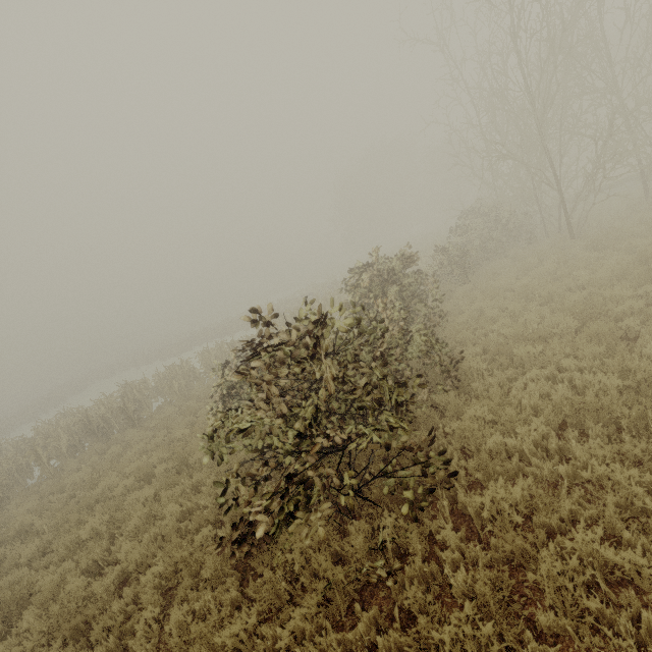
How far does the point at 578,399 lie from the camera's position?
205 inches

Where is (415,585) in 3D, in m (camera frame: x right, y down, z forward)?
(1.04, 3.04, 3.82)

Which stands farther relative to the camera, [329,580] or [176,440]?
[176,440]

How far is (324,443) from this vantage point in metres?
4.10

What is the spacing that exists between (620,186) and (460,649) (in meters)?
27.9

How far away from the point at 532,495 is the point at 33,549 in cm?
1105

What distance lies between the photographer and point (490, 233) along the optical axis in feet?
57.6

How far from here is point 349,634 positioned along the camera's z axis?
147 inches

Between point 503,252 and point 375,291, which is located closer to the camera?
point 375,291

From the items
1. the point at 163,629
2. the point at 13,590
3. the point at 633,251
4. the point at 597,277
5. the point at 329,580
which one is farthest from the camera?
the point at 633,251

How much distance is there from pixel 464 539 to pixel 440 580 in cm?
60

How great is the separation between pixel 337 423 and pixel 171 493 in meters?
4.85

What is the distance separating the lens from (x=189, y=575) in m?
5.46

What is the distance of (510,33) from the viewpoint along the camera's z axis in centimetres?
1297

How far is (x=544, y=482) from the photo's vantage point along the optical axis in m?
4.75

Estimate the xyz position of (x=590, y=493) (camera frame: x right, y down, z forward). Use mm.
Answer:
(3535, 2241, 4359)

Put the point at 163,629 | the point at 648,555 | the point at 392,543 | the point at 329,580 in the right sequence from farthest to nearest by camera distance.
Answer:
1. the point at 163,629
2. the point at 392,543
3. the point at 329,580
4. the point at 648,555

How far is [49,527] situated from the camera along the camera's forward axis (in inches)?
347

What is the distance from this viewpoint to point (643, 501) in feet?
12.5

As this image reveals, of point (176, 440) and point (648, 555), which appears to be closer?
point (648, 555)
